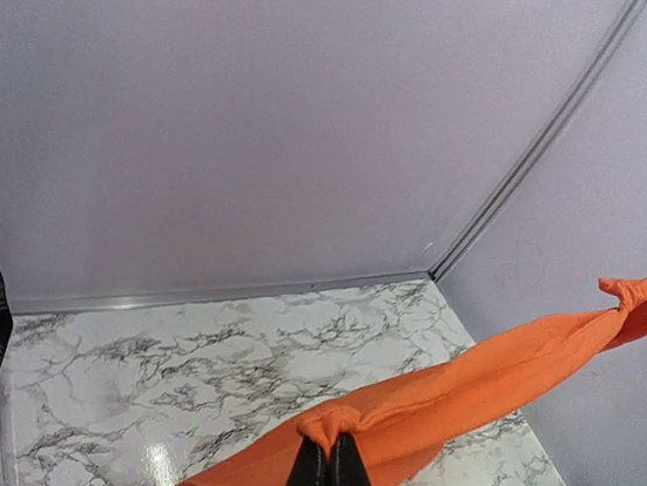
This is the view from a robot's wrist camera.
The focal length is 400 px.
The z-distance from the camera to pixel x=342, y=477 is 7.0 cm.
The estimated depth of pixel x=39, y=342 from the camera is 45.3 cm.
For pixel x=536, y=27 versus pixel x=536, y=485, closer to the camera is pixel x=536, y=27.
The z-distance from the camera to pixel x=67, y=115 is 35.0 cm.
